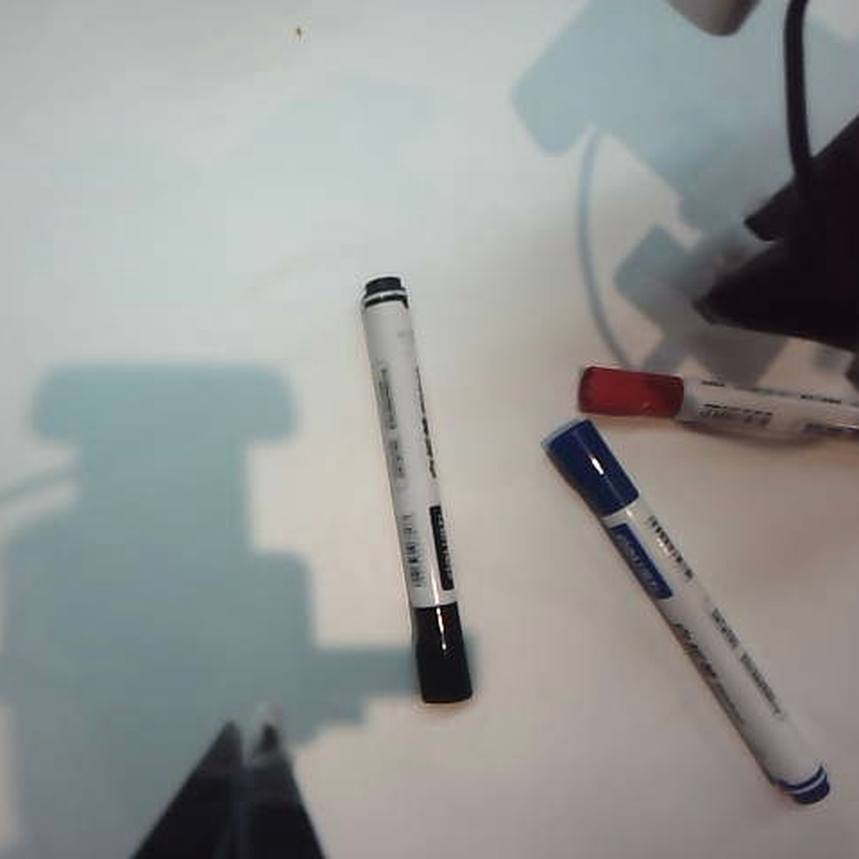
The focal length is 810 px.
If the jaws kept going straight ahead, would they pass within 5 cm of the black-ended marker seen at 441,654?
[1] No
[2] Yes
1
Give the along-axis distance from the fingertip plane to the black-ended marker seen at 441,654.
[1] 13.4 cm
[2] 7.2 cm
1
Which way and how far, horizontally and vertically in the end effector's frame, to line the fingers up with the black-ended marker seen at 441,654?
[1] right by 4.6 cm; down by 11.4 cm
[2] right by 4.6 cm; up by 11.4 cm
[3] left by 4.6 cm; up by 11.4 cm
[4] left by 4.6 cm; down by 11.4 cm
1
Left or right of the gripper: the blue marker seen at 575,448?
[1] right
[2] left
1
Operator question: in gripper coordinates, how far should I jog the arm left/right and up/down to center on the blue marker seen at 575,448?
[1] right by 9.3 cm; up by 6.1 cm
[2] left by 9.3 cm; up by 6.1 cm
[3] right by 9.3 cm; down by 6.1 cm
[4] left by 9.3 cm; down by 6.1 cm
3
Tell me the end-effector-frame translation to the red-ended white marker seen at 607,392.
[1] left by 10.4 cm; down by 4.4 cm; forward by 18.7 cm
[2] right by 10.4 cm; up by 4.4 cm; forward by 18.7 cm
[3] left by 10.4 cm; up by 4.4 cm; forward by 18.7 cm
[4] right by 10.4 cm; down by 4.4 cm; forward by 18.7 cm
4
